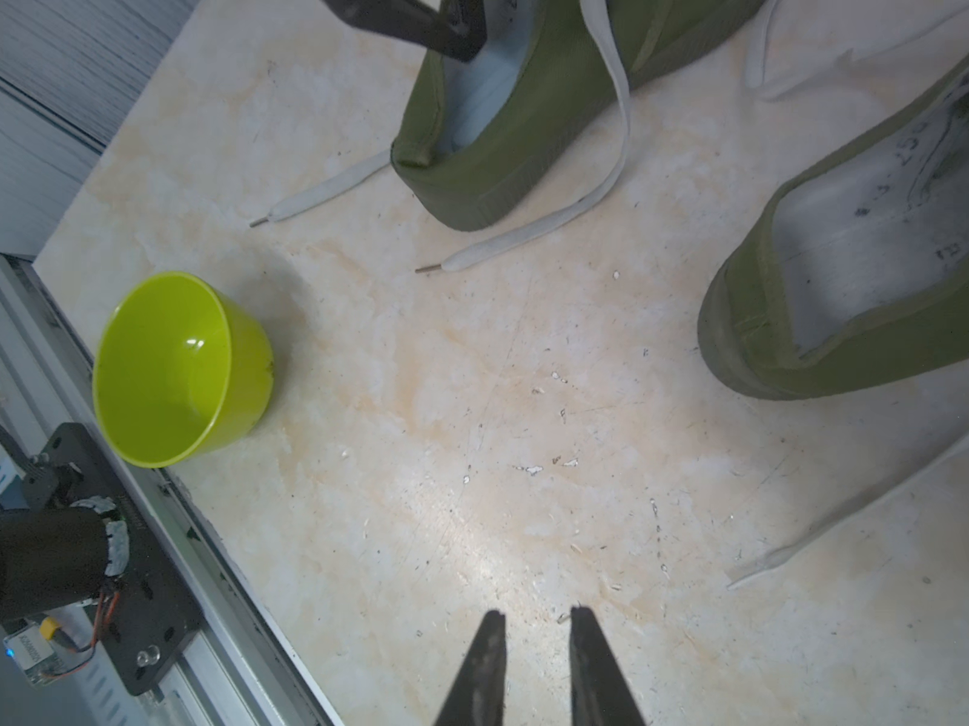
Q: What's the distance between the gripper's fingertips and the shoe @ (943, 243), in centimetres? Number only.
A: 23
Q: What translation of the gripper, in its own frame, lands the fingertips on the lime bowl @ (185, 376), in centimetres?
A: left: 26 / down: 4 / forward: 20
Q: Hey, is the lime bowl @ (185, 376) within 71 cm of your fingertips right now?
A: yes
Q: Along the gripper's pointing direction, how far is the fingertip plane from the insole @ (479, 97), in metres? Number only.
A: 0.18
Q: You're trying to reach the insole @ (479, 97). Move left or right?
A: left
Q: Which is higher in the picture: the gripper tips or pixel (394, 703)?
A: the gripper tips
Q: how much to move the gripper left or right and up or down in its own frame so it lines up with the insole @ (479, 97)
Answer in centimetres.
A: left: 3 / up: 12
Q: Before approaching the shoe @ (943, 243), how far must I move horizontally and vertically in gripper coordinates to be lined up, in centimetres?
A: right: 18 / up: 6
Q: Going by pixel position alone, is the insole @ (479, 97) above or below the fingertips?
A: above
